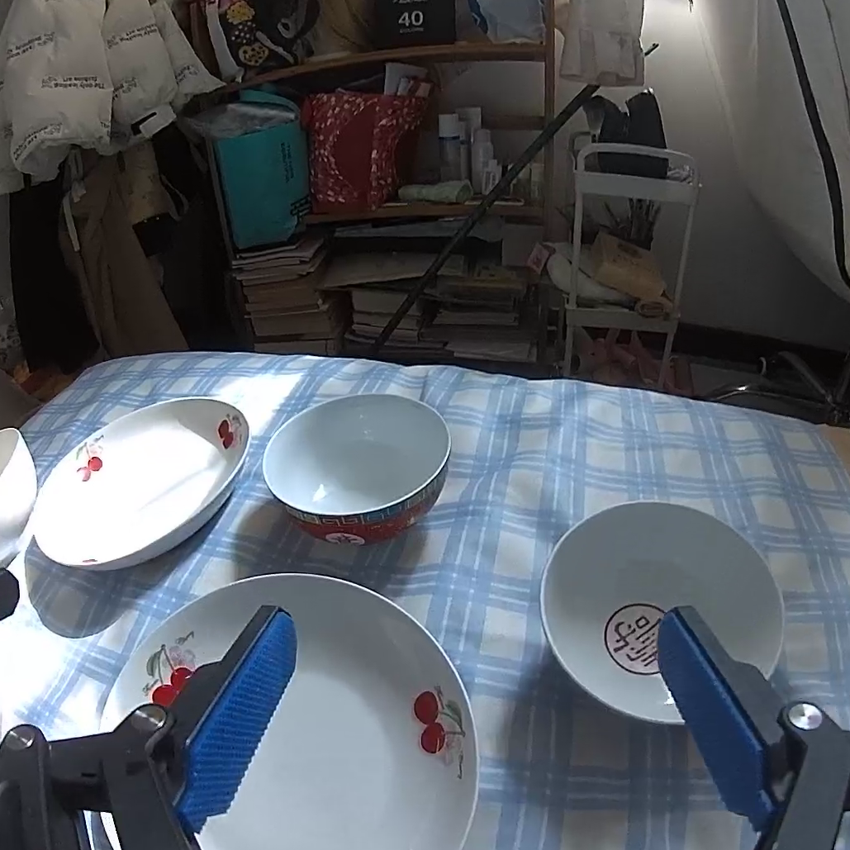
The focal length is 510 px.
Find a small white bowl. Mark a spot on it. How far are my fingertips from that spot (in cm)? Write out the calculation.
Where the fingertips would meet: at (481, 613), depth ≈ 12.9 cm
Small white bowl: at (353, 467), depth ≈ 32.8 cm
Ahead = object depth - fingertip depth = 32.8 - 12.9 = 19.9 cm
Right of the fingertips ≈ -8.3 cm
Down from the fingertips ≈ -4.0 cm
Straight-line distance = √(ahead² + right² + down²) = √(19.9² + (-8.3)² + (-4.0)²) = 21.9 cm
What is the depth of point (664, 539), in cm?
24.7
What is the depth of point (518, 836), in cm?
17.6
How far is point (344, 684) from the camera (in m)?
0.231
